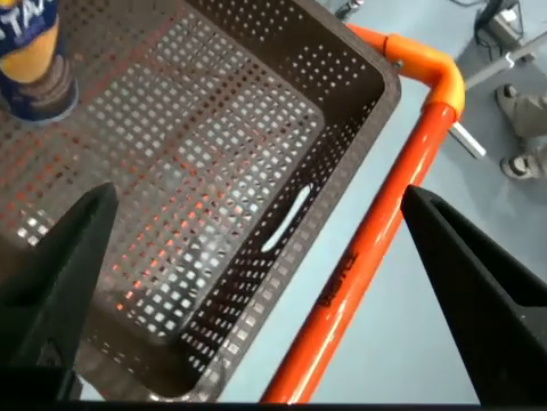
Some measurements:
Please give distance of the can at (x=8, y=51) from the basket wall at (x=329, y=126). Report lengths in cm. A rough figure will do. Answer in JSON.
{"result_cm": 30}
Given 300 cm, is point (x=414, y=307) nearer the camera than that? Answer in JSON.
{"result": true}
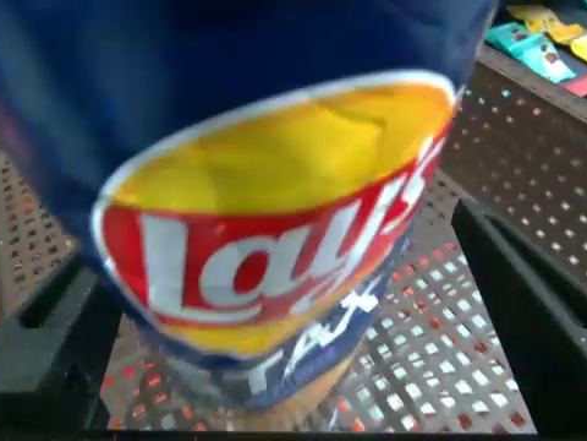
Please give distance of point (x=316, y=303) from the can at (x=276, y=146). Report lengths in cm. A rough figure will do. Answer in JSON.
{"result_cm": 4}
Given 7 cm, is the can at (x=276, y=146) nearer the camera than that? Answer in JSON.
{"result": true}
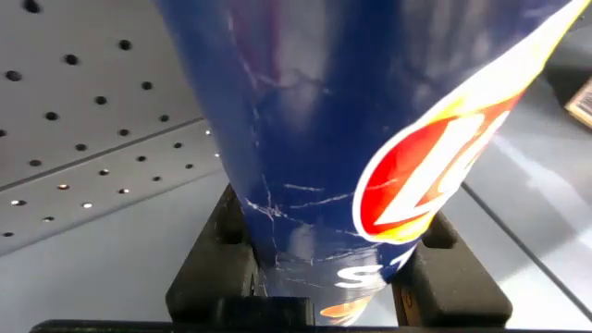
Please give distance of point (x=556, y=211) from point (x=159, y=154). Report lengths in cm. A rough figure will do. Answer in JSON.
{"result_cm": 28}
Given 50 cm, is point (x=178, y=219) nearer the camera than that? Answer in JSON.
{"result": true}
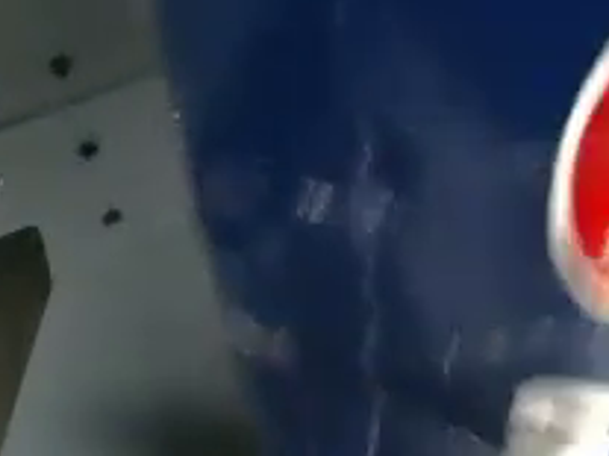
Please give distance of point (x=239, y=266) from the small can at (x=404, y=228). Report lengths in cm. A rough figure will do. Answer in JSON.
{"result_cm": 3}
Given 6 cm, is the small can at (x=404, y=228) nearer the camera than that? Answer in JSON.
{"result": false}
